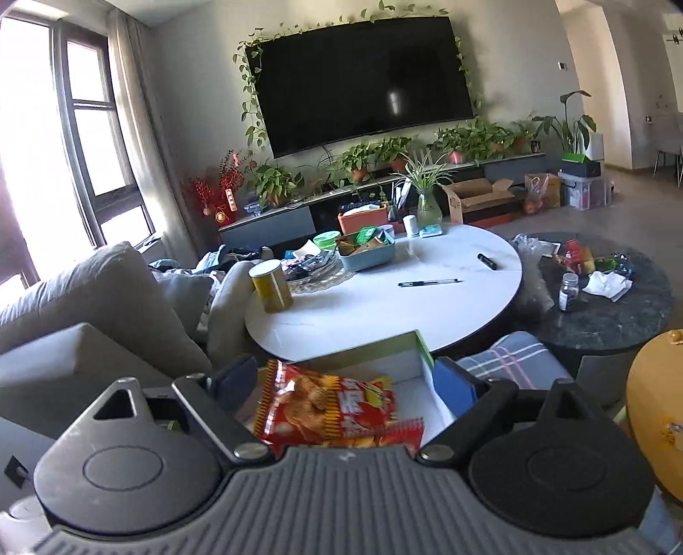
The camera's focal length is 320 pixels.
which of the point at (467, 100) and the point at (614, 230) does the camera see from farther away point at (467, 100)
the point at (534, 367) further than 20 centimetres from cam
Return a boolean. true
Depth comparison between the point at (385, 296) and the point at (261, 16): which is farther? point at (261, 16)
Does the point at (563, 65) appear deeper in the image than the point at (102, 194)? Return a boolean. true
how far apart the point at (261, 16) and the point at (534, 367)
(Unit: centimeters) 234
